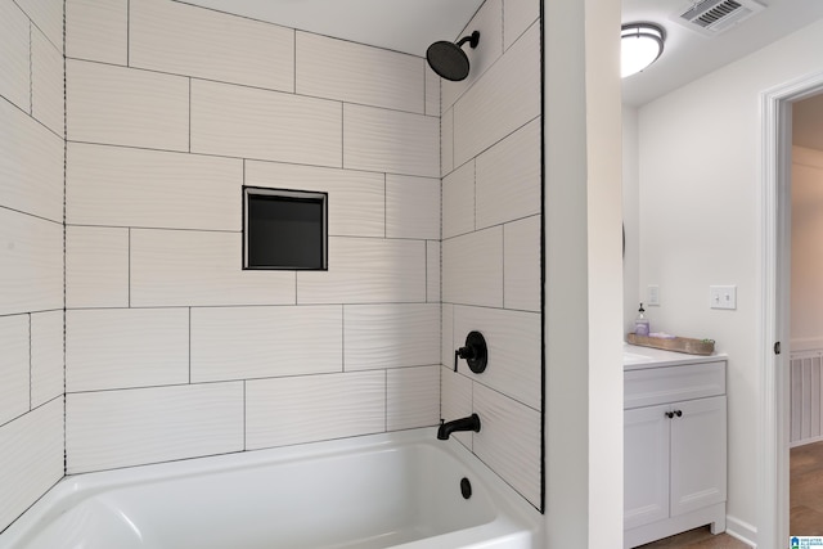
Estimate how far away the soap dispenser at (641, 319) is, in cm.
234.2
